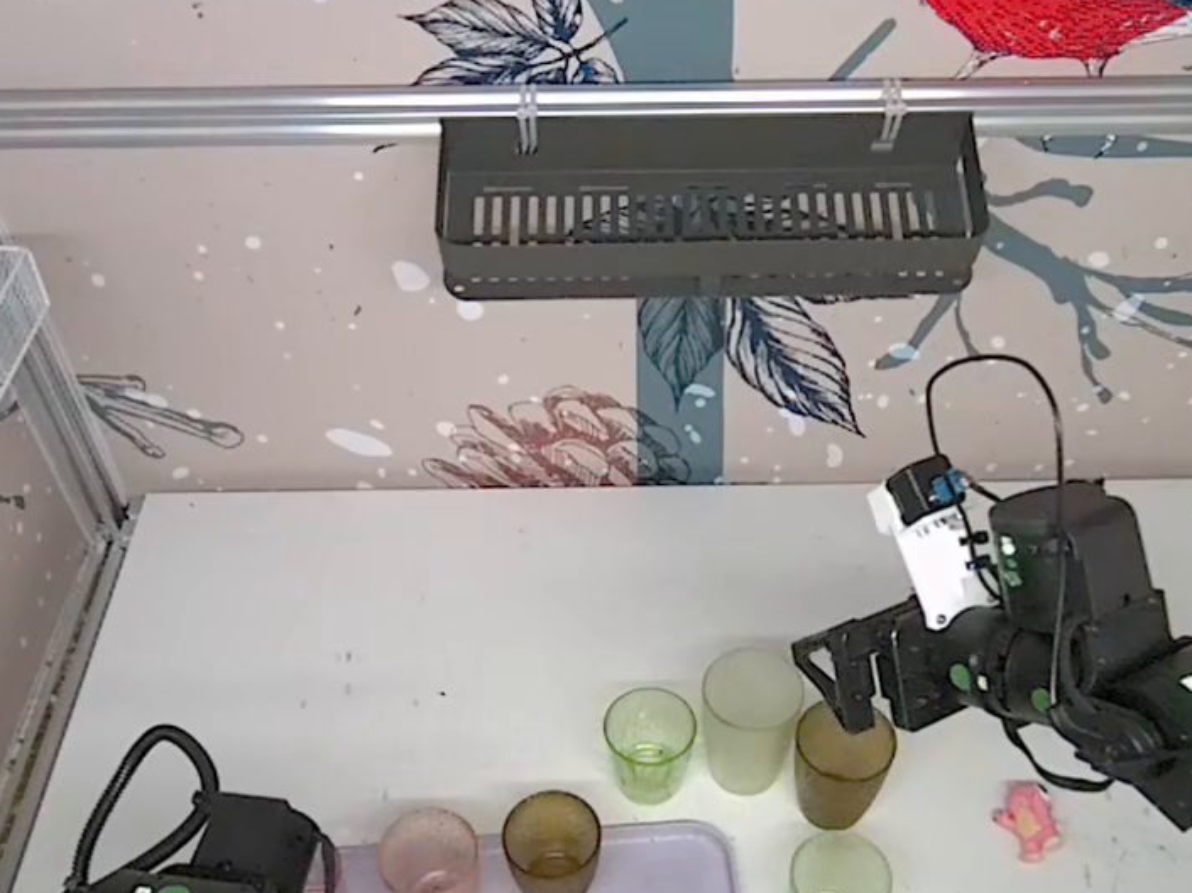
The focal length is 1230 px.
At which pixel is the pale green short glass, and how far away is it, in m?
(837, 882), 0.941 m
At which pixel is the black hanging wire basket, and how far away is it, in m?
(528, 205), 0.953 m
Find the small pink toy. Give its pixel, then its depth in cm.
(1025, 810), 97.5 cm
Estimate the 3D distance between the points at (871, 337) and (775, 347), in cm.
9.0
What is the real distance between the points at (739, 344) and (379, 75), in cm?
39.4
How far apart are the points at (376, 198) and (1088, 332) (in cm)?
65.1
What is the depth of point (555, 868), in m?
0.951
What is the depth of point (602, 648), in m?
1.103
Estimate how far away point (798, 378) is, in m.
1.175
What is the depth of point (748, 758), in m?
0.983
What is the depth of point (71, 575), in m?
1.231
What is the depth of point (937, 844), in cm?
98.1
